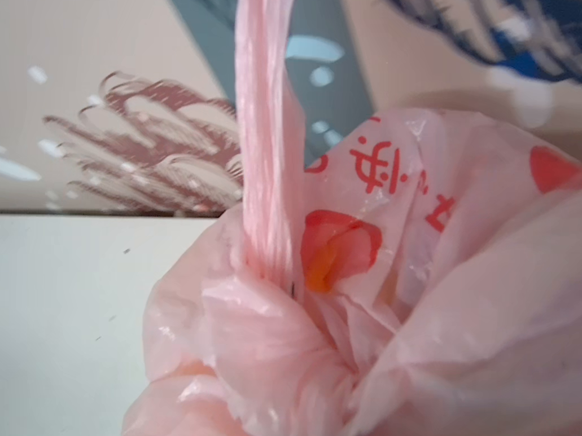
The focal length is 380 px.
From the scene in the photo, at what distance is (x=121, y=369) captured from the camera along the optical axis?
26.4 centimetres

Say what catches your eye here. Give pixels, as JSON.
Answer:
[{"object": "knot", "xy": [302, 361]}]

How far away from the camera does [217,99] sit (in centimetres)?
23.2

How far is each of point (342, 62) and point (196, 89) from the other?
92mm

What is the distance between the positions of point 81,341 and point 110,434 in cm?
7.7

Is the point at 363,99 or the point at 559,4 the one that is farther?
the point at 363,99

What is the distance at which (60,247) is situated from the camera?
365mm

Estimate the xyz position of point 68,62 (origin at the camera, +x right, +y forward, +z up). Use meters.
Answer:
(-0.135, 0.244, 0.089)

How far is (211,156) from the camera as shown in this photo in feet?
0.91

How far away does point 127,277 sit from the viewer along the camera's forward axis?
1.014 feet

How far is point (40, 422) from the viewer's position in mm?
269

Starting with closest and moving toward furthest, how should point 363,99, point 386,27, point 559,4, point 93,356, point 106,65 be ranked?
point 559,4
point 386,27
point 363,99
point 106,65
point 93,356

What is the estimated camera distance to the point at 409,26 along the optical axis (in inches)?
6.40

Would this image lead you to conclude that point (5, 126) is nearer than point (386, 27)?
No

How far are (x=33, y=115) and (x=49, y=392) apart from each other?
0.19 metres

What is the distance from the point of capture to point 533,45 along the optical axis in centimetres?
15.2

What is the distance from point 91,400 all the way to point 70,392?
2.2cm

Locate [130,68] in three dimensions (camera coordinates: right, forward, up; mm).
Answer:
(-94, 233, 83)
